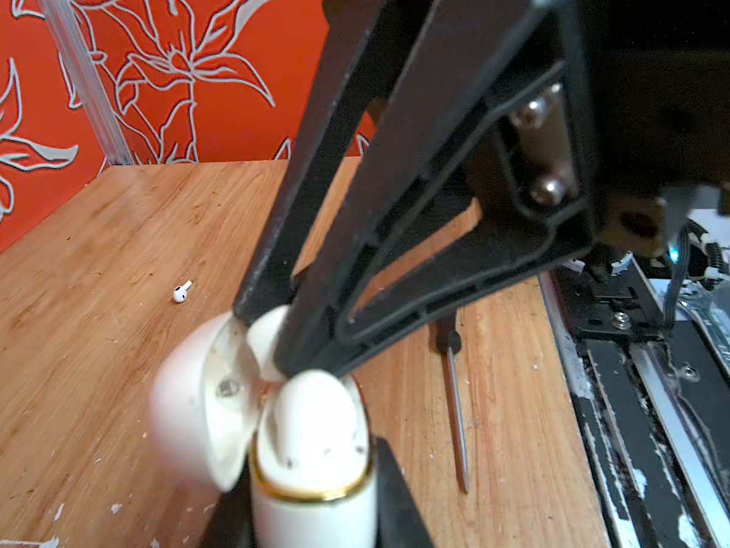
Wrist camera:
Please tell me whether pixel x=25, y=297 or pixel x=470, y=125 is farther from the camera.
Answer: It's pixel x=25, y=297.
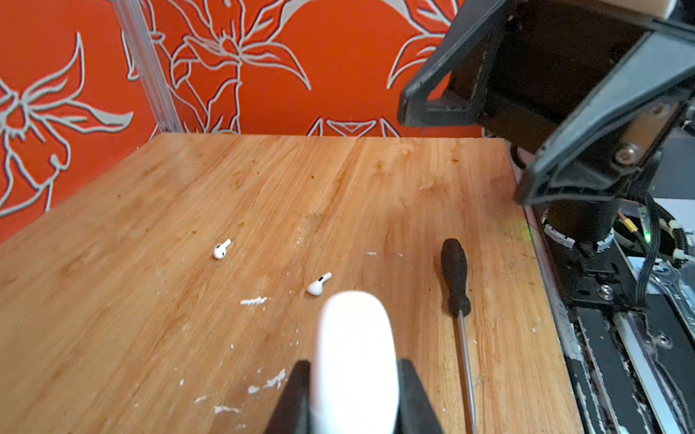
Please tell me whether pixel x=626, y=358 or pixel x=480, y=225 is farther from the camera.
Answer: It's pixel x=480, y=225.
